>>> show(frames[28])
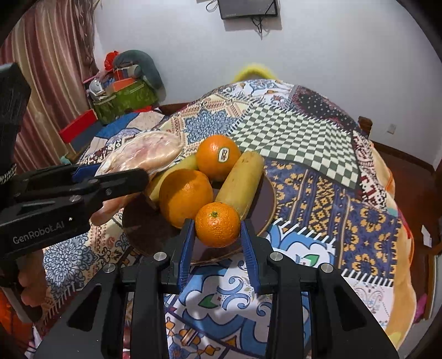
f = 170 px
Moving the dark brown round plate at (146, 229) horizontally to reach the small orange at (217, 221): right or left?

Right.

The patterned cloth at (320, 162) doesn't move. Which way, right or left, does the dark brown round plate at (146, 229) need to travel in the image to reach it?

Right.

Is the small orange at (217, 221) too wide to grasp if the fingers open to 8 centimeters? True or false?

False.

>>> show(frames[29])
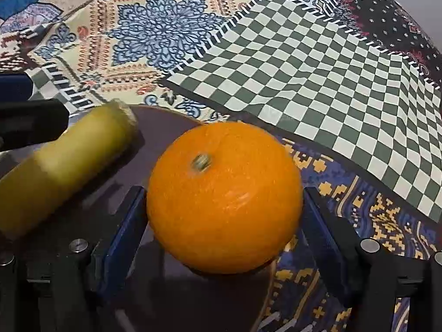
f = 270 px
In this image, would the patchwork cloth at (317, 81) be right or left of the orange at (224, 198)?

Right.

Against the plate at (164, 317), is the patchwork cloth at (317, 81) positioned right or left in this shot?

Right.

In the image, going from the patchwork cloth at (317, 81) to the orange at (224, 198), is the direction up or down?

Down.

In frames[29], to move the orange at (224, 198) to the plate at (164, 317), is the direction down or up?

Down.

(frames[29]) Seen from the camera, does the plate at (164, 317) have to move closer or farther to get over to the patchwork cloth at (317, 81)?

Farther.

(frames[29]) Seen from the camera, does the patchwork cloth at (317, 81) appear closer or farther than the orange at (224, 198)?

Farther.

